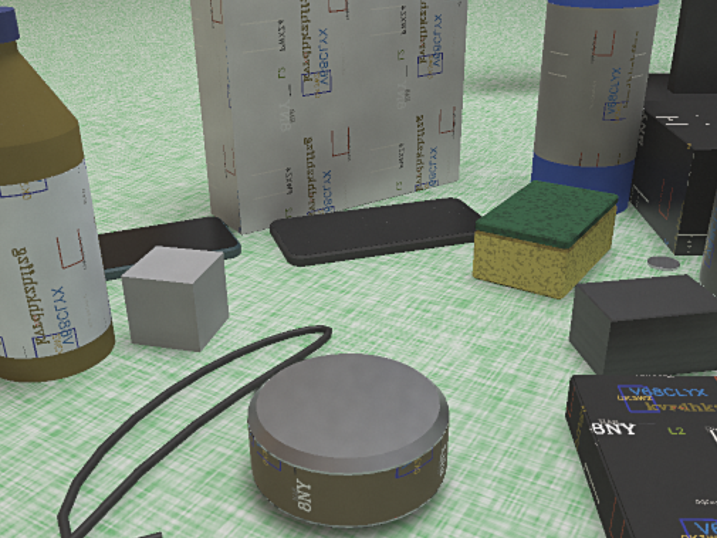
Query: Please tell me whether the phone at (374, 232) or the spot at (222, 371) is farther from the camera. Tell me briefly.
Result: The phone at (374, 232) is the farther one.
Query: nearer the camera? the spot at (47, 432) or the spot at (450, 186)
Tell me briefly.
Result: Going with the spot at (47, 432).
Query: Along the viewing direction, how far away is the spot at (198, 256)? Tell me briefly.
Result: The spot at (198, 256) sits about 0.455 meters away.
